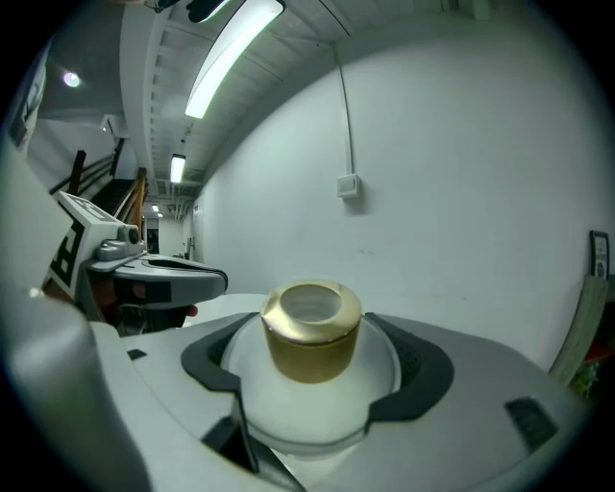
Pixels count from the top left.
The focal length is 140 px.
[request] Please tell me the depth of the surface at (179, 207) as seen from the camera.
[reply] Depth: 144.0 inches.
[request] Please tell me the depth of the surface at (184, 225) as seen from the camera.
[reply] Depth: 167.1 inches.
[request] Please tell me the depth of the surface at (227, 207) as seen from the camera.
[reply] Depth: 60.1 inches.
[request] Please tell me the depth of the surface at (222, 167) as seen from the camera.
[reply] Depth: 66.9 inches.
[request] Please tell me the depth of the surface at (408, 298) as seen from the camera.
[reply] Depth: 17.9 inches.
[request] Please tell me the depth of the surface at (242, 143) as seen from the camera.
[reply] Depth: 51.0 inches.
